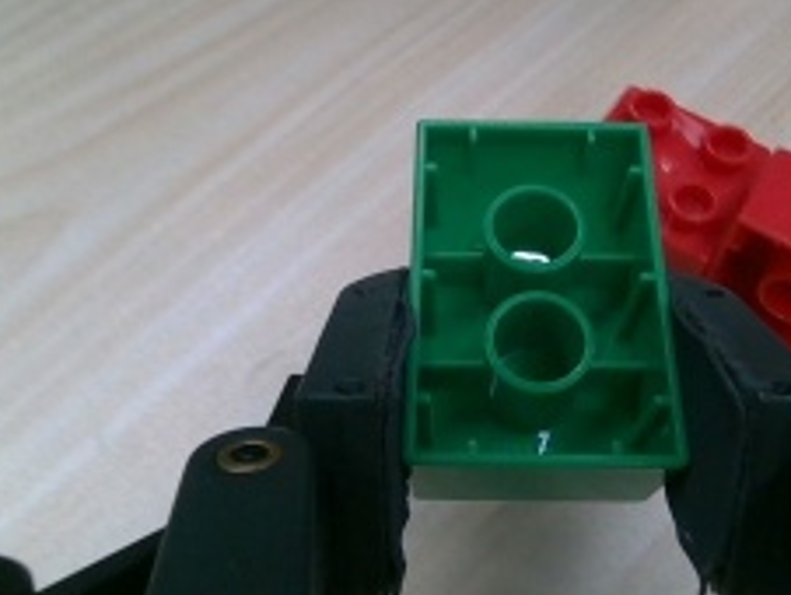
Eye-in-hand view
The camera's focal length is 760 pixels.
Edge to edge, how wide is the green two-stud plastic brick near (544, 411)? Answer: 3.1cm
